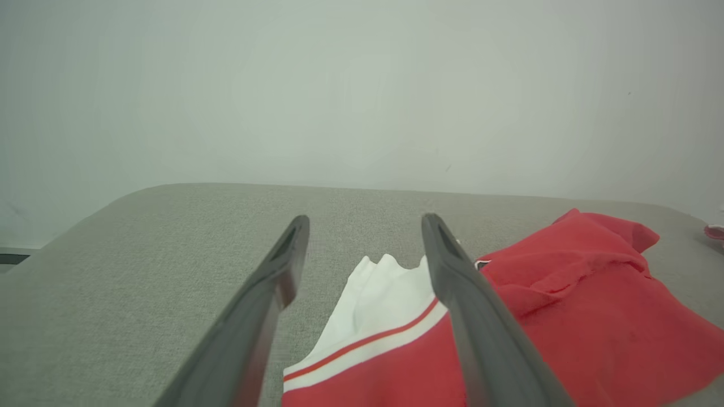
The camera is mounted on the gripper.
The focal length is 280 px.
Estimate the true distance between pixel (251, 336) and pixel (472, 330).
~0.052 m
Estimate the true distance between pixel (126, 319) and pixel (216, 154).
~0.452 m
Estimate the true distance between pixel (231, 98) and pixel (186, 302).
~0.452 m
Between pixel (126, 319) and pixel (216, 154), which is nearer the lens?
Pixel (126, 319)
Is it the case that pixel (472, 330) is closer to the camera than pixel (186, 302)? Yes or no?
Yes
